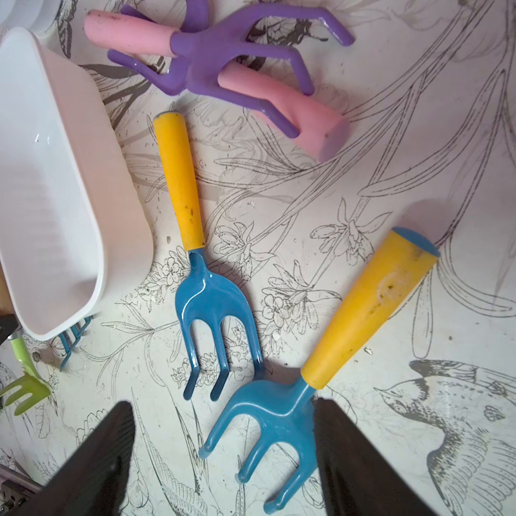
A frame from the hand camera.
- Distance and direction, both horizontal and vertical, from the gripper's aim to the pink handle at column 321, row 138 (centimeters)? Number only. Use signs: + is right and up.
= 5.2, 6.9
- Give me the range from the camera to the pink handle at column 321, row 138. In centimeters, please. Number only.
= 15.9
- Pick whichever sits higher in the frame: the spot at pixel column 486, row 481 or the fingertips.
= the fingertips
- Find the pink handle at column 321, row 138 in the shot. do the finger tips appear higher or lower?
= lower
